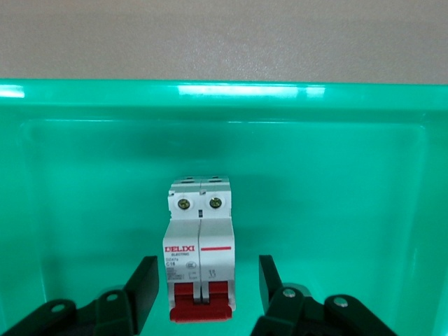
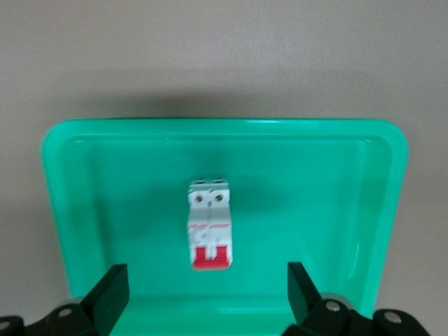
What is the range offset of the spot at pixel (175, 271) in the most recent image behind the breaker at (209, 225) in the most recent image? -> Approx. 8.7 cm.
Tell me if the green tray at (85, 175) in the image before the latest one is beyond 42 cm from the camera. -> No.
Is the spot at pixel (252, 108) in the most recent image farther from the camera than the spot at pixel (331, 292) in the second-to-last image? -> Yes.
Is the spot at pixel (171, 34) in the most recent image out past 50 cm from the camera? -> No.
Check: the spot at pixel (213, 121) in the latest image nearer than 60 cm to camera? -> Yes.
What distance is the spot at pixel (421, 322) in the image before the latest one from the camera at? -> Approx. 20.4 cm.
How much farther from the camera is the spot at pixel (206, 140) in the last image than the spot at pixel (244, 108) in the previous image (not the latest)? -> 11.2 cm.
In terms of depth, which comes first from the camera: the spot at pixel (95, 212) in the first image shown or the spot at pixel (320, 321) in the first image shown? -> The spot at pixel (320, 321) in the first image shown.
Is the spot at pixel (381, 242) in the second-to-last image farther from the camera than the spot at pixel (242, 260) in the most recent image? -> No.
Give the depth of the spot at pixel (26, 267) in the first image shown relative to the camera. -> Approx. 19.8 cm.
